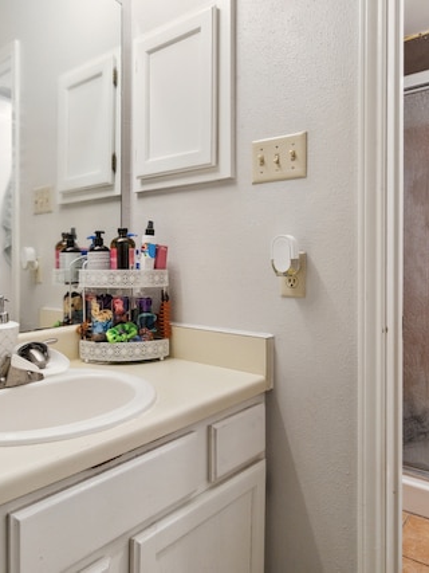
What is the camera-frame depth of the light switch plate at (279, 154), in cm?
102.4
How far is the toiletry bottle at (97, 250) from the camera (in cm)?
120.3
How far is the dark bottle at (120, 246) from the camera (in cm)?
120.9
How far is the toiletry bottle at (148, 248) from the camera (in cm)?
118.8
